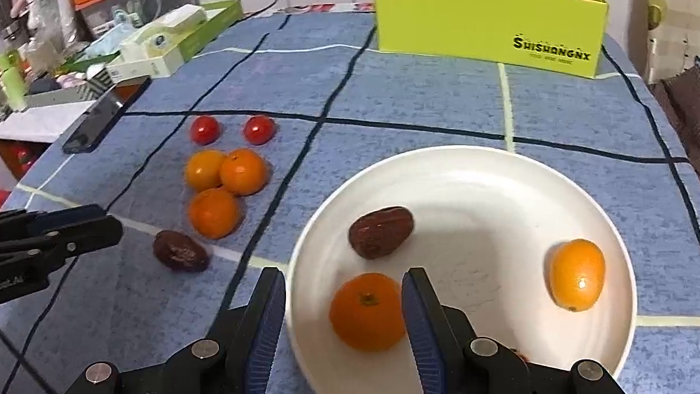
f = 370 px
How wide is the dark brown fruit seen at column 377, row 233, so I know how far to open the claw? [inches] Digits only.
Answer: 1.0
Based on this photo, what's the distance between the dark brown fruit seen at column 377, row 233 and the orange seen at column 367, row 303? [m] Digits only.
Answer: 0.051
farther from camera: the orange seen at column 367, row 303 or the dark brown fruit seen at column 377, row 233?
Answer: dark brown fruit
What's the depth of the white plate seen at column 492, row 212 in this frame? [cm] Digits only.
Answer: 22.5
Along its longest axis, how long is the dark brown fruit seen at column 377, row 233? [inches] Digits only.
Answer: 1.6
